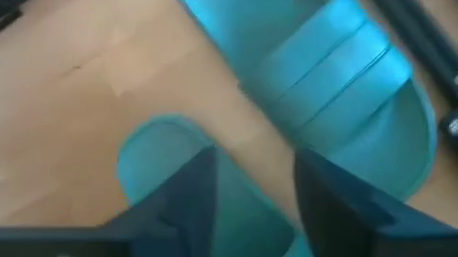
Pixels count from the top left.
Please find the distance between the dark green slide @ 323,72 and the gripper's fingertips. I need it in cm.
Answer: Close to 11.7 cm.
